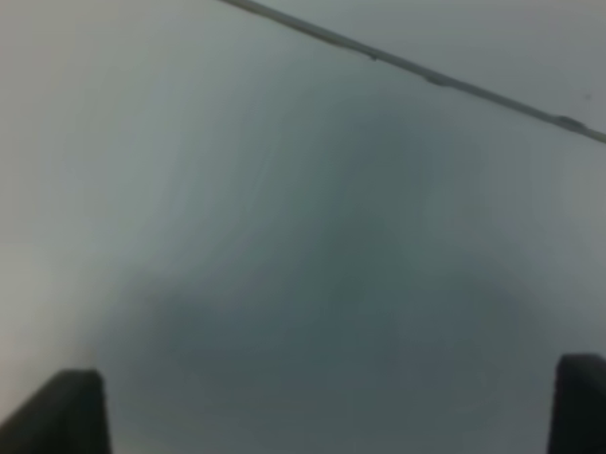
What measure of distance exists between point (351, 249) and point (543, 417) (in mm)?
63

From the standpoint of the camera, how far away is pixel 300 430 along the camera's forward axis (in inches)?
7.82

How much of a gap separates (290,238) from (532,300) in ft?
0.207

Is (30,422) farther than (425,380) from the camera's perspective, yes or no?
No

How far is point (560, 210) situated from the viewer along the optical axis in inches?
8.27

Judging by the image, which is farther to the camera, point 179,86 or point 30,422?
point 179,86

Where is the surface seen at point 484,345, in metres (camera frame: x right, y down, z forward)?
(0.045, 0.029, 0.206)

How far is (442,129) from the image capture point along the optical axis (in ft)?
0.675

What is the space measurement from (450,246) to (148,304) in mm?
75

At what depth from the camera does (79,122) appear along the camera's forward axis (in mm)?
193

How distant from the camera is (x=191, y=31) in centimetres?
19.7

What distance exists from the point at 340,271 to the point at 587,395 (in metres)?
0.100

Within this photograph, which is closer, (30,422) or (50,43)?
(30,422)

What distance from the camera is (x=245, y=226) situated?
19.8 cm

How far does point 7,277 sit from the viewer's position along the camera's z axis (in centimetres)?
19.0

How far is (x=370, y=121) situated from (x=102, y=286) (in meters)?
0.076

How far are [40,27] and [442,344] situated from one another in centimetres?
12.4

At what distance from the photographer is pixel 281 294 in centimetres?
19.9

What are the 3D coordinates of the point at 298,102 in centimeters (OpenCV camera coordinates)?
(-0.1, -3.1, 20.0)

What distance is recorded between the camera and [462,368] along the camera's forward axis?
20.5 centimetres

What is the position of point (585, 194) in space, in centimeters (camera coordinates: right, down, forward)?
(7.2, -0.8, 21.1)
